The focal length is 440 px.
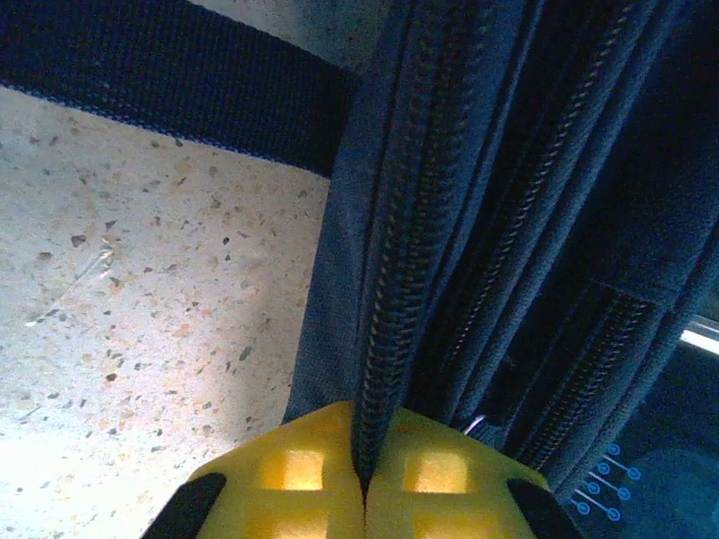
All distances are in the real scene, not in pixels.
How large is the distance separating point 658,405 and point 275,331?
82.9 centimetres

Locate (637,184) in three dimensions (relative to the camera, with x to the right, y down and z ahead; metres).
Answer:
(0.056, -0.017, 0.087)

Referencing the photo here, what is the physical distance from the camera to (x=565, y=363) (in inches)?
3.80

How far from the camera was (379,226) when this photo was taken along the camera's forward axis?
0.066m

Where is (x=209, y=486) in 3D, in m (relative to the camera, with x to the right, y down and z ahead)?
(-0.021, 0.030, 0.060)

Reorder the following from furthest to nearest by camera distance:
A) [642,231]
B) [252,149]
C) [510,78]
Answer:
[252,149], [642,231], [510,78]

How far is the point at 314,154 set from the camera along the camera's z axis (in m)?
0.124

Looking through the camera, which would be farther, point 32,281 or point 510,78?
point 32,281

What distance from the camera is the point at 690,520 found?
66.0 cm

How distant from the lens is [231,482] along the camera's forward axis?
0.062 m

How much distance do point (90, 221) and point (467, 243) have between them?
0.262 feet

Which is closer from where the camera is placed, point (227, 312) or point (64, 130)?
point (64, 130)

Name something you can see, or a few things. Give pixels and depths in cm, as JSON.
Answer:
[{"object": "zipper", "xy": [388, 281], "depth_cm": 6.6}, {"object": "dark strap", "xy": [157, 67], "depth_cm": 8.9}]

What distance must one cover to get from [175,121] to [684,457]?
88.8 centimetres

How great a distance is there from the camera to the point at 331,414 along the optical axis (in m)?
0.084

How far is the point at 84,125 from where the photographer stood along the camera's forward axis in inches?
3.40

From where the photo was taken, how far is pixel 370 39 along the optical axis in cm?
13.2

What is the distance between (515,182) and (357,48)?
78mm
